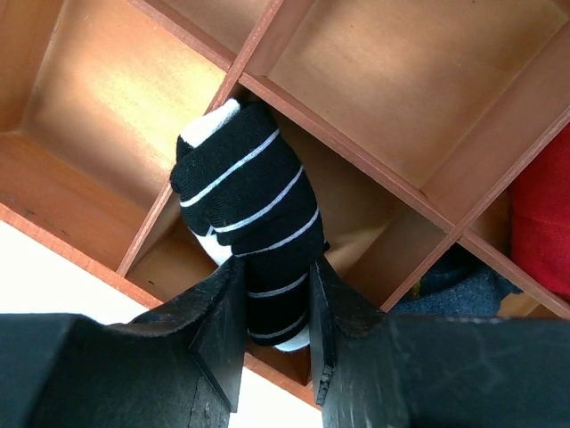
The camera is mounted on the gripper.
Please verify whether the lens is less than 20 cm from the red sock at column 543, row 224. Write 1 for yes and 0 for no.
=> 1
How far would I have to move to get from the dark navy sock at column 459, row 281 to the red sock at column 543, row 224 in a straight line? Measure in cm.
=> Approx. 3.8 cm
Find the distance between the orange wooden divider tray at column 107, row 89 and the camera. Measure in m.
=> Approx. 0.150 m
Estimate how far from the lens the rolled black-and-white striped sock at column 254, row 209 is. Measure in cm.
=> Approx. 11.8 cm
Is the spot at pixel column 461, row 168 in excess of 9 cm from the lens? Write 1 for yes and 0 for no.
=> 1
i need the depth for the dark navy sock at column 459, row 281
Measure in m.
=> Approx. 0.125 m
